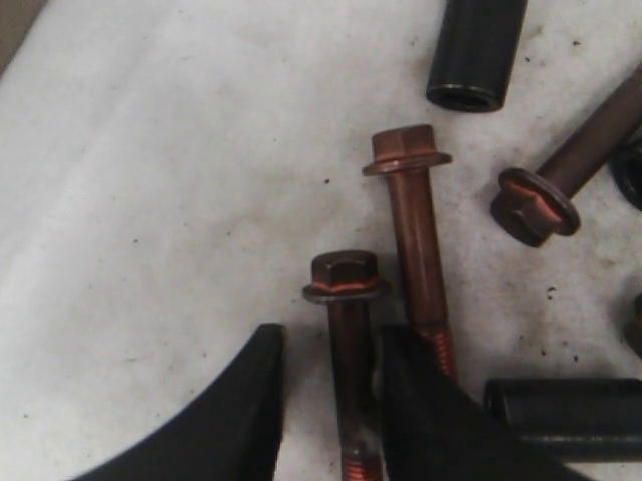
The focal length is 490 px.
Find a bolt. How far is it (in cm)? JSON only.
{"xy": [346, 302], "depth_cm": 10.9}
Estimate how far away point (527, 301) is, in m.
0.121
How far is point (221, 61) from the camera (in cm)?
12.2
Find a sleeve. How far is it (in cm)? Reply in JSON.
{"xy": [480, 51], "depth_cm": 10.6}
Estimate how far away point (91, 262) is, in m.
0.124
